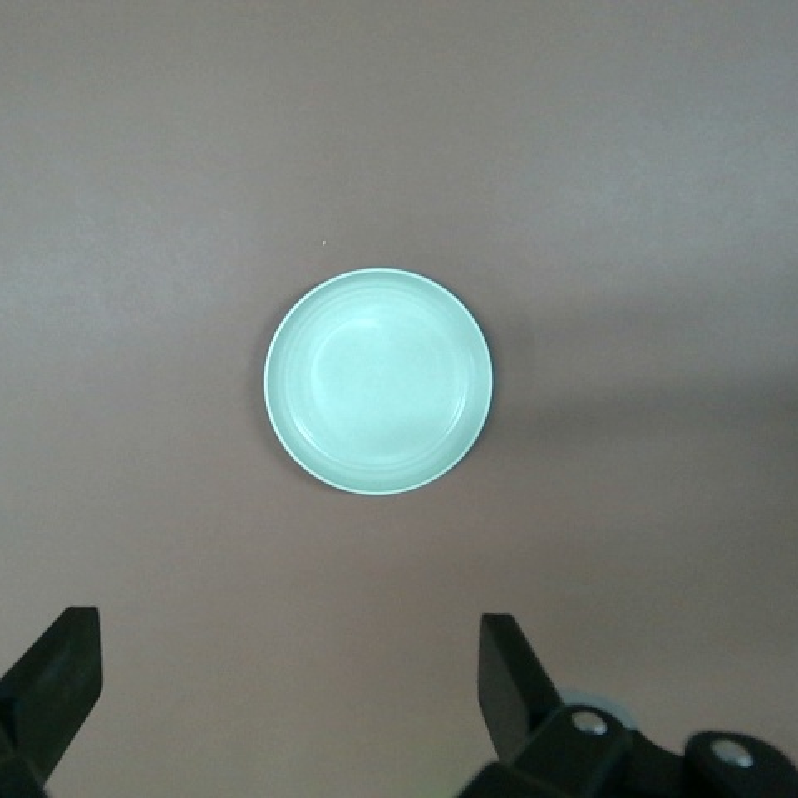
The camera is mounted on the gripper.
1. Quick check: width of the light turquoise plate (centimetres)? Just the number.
18.2
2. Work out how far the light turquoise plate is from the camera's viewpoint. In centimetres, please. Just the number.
53.6
